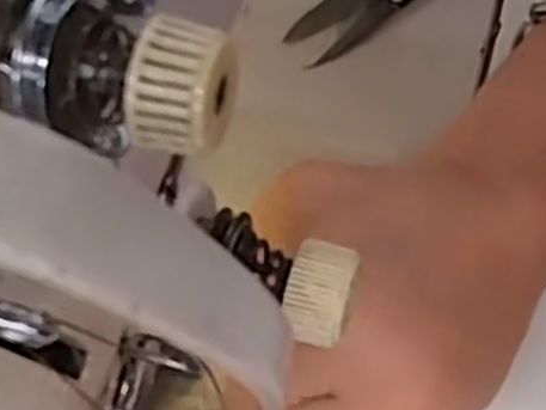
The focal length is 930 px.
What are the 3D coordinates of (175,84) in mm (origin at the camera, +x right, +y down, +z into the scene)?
(-10, -13, 100)

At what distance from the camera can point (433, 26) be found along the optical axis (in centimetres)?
33.7

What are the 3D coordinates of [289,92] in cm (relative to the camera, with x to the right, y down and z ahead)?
(0.7, -4.1, 33.7)

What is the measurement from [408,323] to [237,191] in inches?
4.94

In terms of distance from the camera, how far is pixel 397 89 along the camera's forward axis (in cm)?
33.6

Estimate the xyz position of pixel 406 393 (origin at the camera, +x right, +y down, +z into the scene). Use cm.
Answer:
(3.2, 4.4, 21.7)

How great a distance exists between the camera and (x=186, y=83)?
0.331 feet

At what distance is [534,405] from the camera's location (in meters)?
0.289

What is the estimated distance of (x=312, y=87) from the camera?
33.7 centimetres

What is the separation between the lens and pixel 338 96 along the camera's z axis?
33.6 cm

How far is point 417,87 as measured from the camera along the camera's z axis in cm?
33.6

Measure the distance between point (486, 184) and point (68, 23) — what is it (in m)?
0.177

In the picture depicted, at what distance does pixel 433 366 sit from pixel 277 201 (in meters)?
0.057

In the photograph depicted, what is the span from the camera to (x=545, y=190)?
10.14 inches

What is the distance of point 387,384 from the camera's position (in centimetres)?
21.7
